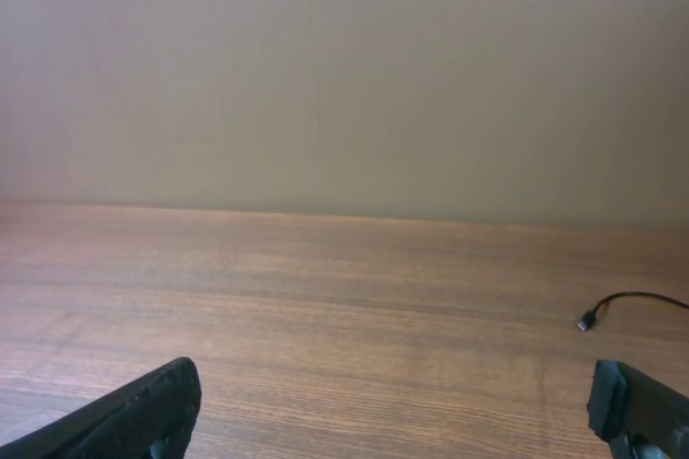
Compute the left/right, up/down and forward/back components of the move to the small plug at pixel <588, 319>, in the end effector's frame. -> right by 0.183 meters, down by 0.179 meters and forward by 0.262 meters
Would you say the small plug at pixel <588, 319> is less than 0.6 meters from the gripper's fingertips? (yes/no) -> yes
